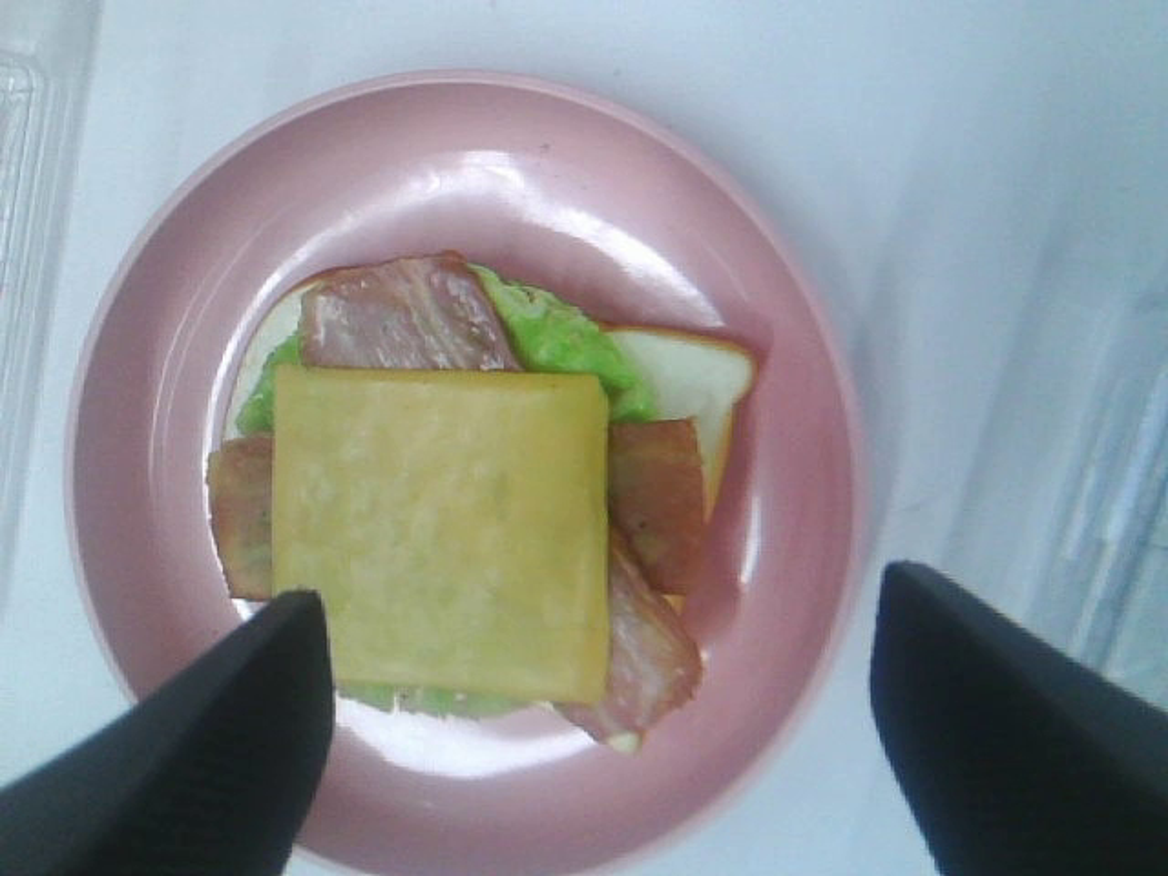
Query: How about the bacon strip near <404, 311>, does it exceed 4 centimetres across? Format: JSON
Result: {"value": false}
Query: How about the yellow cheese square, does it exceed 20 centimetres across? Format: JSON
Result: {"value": false}
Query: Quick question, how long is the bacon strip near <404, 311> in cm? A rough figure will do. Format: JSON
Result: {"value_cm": 5}
